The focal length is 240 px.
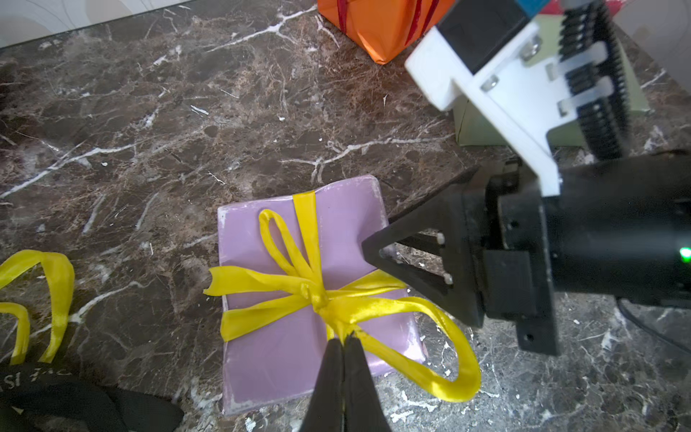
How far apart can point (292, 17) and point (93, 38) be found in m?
0.277

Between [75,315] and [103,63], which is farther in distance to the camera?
[103,63]

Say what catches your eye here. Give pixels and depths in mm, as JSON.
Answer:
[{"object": "yellow bow", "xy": [318, 295], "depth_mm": 158}, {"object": "lilac box", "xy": [276, 355], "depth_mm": 154}]

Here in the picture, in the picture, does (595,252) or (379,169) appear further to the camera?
(379,169)

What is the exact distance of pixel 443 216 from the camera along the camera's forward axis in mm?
116

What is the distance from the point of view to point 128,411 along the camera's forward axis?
20.5 centimetres

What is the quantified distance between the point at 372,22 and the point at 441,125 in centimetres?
14.5

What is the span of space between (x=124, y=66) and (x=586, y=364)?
2.032 feet

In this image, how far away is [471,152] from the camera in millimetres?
297

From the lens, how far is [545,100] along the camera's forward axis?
4.28 inches

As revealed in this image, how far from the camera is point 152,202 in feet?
0.869

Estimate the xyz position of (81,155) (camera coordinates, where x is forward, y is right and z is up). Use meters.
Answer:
(0.279, -0.302, 0.065)

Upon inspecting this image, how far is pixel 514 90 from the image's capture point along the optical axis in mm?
110

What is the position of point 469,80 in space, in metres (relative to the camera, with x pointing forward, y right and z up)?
(0.111, 0.059, 0.058)

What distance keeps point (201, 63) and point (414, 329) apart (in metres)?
0.392

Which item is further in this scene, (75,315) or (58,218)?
(58,218)

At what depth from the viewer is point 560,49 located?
10.3 centimetres

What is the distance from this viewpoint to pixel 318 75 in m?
0.328
